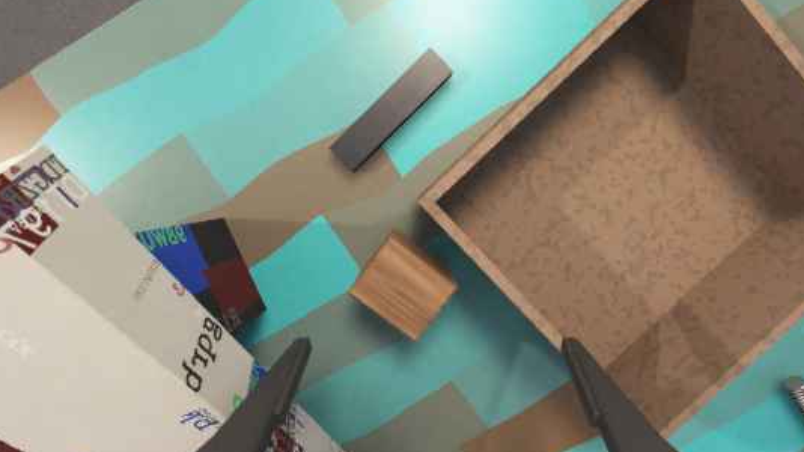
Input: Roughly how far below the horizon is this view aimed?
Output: 84°
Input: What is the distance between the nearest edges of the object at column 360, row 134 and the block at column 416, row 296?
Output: 3.3 cm
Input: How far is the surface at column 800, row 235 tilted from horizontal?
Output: 90°
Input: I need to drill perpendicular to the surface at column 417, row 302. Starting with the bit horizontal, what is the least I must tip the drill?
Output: 90°
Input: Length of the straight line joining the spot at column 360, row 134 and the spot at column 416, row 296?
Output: 7.8 cm
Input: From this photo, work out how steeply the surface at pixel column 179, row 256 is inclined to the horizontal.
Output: 90°
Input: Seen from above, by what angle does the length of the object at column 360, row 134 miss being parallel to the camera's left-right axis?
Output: 45°
